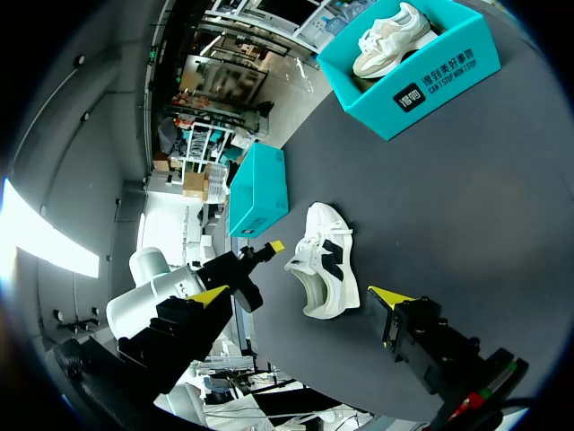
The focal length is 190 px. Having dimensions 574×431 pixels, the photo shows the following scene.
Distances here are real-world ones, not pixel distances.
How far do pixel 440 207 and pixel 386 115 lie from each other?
19.8cm

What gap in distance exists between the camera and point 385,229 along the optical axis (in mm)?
362

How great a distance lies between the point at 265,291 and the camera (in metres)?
0.81

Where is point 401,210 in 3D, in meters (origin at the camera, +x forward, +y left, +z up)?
(0.332, -0.200, 0.021)

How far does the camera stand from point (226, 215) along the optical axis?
1.68 m

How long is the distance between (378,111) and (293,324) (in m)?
0.67

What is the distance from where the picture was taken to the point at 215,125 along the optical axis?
285.5cm

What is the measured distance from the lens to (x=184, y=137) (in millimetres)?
2892

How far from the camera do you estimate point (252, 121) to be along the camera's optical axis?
3.02 m

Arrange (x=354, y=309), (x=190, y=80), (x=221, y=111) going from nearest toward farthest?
(x=354, y=309) → (x=221, y=111) → (x=190, y=80)

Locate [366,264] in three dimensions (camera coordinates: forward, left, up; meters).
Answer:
(0.391, -0.147, -0.096)

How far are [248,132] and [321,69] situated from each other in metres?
1.73

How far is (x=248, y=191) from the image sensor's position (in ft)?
3.38

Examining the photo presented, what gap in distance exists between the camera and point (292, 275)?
2.069 feet

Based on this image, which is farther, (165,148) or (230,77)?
(230,77)

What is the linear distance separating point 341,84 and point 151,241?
5.13 m

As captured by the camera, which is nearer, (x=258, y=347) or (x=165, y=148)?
(x=258, y=347)

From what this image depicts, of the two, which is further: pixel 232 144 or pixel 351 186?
pixel 232 144

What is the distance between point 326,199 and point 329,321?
34.1cm

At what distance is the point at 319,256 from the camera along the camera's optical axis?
397mm

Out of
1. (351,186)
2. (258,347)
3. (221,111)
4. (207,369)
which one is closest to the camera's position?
(351,186)

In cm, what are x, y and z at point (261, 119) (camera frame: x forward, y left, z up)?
(312.7, 71.8, 190.1)

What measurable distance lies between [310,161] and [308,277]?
1.252ft
